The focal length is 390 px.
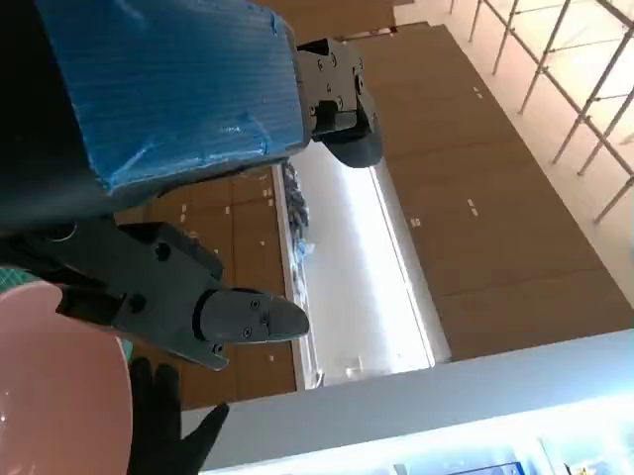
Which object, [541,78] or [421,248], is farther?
[541,78]

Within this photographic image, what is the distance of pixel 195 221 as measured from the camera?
6.734 ft

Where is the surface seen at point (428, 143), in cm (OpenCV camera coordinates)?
(63.0, -53.8, 217.2)

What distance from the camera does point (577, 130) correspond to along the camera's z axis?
96.32 inches

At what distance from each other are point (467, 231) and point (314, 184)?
2.920 feet

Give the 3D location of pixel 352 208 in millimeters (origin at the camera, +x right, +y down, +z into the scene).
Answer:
(203, -177, 2181)

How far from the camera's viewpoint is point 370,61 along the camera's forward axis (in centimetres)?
261.5

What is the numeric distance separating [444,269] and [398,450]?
103.9 cm

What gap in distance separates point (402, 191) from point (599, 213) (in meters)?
1.144

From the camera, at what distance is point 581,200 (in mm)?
2211

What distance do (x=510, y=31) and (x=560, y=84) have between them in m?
0.661

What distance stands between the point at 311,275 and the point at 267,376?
23.85 inches

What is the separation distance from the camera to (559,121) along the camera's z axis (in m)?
2.525

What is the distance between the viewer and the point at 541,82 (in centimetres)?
269.6

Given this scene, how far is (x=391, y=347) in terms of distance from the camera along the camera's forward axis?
183.4 cm

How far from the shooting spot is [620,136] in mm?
2280

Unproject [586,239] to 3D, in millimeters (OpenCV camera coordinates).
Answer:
(1254, 0, 1780)

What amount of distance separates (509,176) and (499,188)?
0.098 metres

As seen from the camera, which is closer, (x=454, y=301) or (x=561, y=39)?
(x=454, y=301)

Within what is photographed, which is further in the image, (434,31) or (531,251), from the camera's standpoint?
(434,31)

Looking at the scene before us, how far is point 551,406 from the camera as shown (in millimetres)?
863
